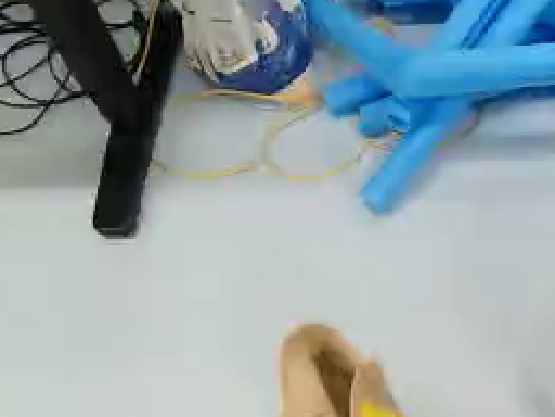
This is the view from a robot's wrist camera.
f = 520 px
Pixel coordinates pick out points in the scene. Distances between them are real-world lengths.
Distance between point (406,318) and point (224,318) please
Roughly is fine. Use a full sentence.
Point (406,318) and point (224,318) are 294 mm apart.

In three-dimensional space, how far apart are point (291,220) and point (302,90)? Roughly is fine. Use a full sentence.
The Euclidean distance from point (291,220) to point (302,90) measures 283 mm.

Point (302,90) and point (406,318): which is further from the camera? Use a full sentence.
From the camera's viewpoint, the farther of point (302,90) and point (406,318) is point (302,90).

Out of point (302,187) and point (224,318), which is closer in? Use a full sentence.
Comparing point (302,187) and point (224,318), the smaller distance from the camera belongs to point (224,318).

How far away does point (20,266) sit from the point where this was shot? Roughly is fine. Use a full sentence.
The distance from the camera to point (20,266) is 967 mm.

